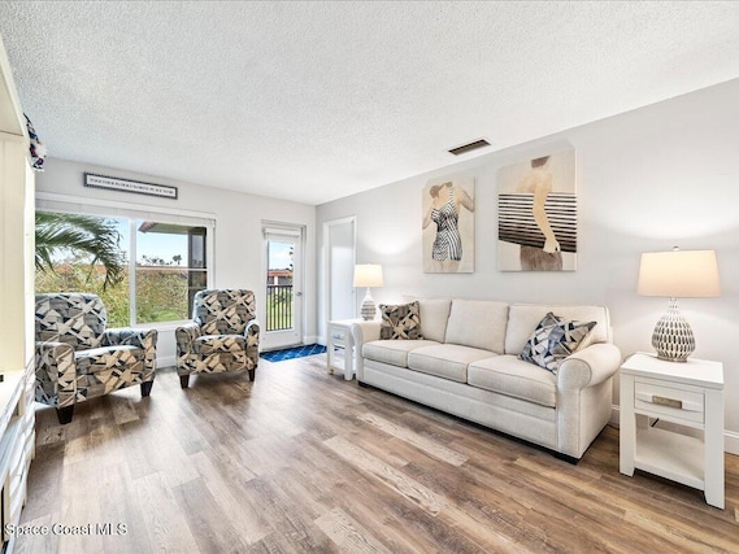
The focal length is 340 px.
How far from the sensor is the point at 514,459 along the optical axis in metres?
2.10

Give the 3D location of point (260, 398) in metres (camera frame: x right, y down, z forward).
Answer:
(-1.01, 1.13, 3.10)

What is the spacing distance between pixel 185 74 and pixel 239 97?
13.8 inches

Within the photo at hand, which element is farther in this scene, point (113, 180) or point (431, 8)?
point (113, 180)

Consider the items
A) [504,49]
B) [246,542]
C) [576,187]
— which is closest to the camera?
[246,542]

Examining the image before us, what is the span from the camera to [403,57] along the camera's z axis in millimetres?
1898

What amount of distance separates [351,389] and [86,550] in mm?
2218

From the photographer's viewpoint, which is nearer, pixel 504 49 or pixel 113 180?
pixel 504 49

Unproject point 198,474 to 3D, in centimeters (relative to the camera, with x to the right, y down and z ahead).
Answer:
(-99, 113, 193)

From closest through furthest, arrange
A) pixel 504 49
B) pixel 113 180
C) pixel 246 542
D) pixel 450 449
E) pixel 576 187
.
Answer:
pixel 246 542 < pixel 504 49 < pixel 450 449 < pixel 576 187 < pixel 113 180

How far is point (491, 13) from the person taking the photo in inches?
62.5

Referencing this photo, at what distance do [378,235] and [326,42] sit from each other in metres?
2.91

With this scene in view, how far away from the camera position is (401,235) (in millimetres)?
4261

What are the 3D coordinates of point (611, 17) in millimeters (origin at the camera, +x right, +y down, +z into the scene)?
(1150, -1239, 1612)

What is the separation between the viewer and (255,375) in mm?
3761

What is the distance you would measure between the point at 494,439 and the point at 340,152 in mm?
2797

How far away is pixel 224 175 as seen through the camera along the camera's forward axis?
405 centimetres

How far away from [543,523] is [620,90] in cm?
261

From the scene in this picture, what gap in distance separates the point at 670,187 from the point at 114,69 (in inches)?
146

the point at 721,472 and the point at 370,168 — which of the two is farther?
the point at 370,168

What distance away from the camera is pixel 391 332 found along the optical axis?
11.4 ft

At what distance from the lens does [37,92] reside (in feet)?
7.31

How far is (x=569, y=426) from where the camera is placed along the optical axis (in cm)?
204
